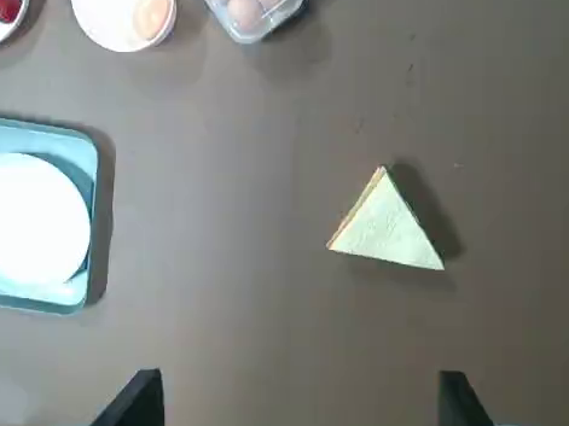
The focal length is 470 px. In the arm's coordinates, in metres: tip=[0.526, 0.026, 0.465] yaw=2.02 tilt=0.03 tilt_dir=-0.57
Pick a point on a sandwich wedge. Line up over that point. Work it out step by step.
Sandwich wedge: at (387, 223)
Where the gripper would land: (335, 208)
Error right in the picture ≈ 0.063 m
Error up in the picture ≈ -0.014 m
Picture right, in the arm's axes = (cos(yaw), sin(yaw)) = (cos(2.02), sin(2.02)) = (-0.434, 0.901)
Picture up, in the arm's axes = (-sin(yaw), cos(yaw)) = (-0.901, -0.434)
Move = error right · picture right + error up · picture up = 0.063 · (-0.434, 0.901) + (-0.014) · (-0.901, -0.434) = (-0.015, 0.063) m
Goal = tip + move = (0.526, 0.026) + (-0.015, 0.063) = (0.511, 0.089) m
Distance to move = √((-0.015)² + 0.063²) = 0.065 m
Lined up before moving (within 0.02 m)? 0.065 ≥ 0.02, so no
